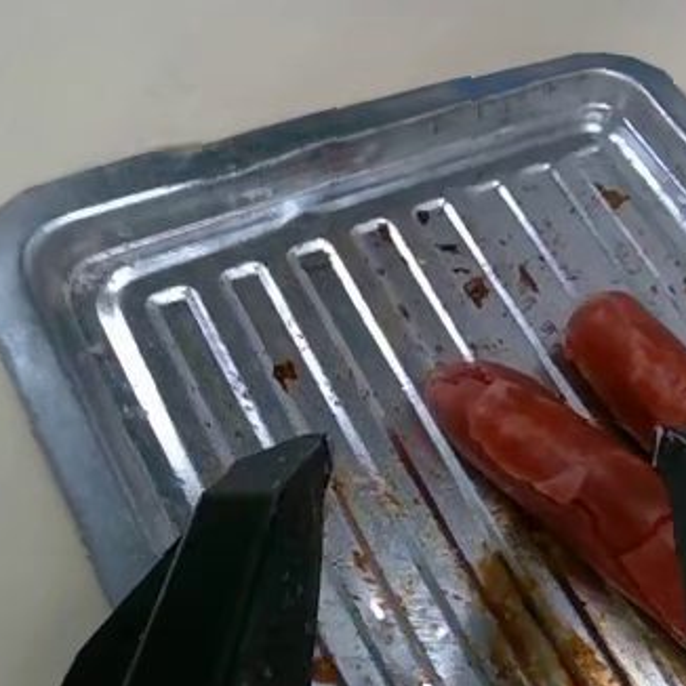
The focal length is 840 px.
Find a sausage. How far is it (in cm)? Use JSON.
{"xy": [600, 497], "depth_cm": 12.3}
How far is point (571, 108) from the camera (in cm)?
17.4
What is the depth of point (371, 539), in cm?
12.7
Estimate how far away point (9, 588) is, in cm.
11.5
